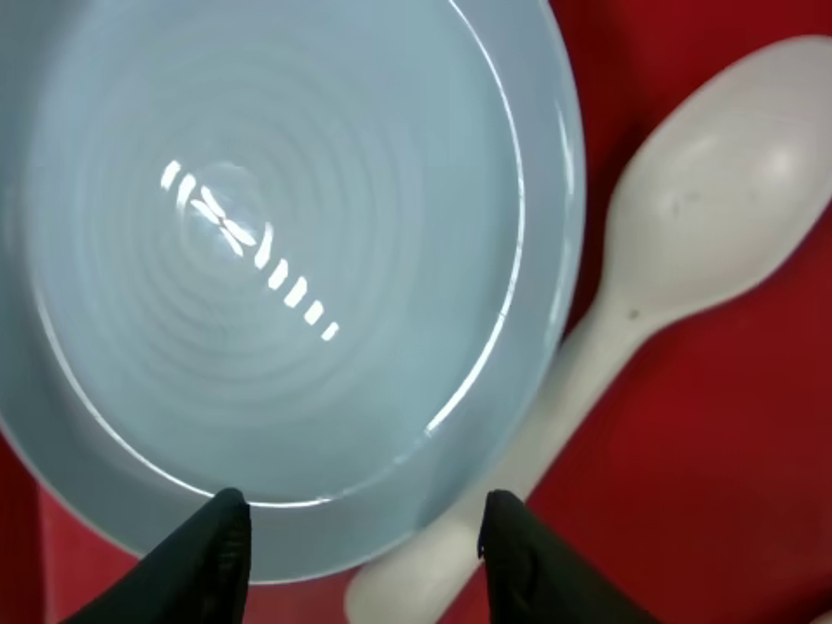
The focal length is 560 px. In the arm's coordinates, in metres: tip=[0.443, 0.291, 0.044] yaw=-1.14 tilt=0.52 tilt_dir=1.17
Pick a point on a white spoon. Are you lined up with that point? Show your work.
White spoon: at (735, 172)
Spot straight below the gripper: (428, 448)
Gap right in the picture ~ 0.058 m
Gap up in the picture ~ 0.060 m
Picture right, in the arm's axes = (cos(yaw), sin(yaw)) = (cos(-1.14), sin(-1.14)) = (0.418, -0.909)
Picture up, in the arm's axes = (-sin(yaw), cos(yaw)) = (0.909, 0.418)
Move = gap right * picture right + gap up * picture up = 0.058 * (0.418, -0.909) + 0.060 * (0.909, 0.418) = (0.079, -0.028) m
New position = tip + move = (0.443, 0.291) + (0.079, -0.028) = (0.522, 0.263) m
Distance to move = sqrt(0.079**2 + (-0.028)**2) = 0.084 m
Lined up (within 0.02 m)? 0.084 >= 0.02, so no
